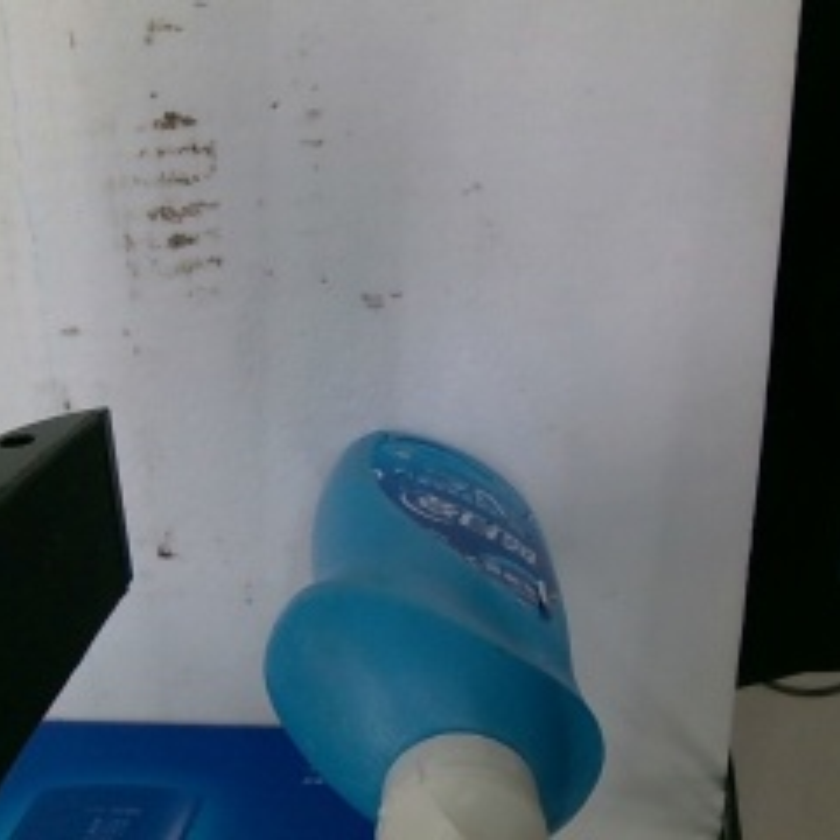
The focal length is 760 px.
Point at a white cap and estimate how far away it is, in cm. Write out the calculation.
Location: (460, 796)
Endpoints: (386, 787), (533, 787)
Apparent size = 533 - 386 = 147 px
Real size ≈ 2.9 cm
Depth = focal length * real size / apparent size = 760 * 2.9 / 147 = 15.0 cm
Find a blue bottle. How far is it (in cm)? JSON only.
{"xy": [428, 705], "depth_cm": 15.8}
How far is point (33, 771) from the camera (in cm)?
31.9
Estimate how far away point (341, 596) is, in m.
0.176
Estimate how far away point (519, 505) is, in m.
0.303
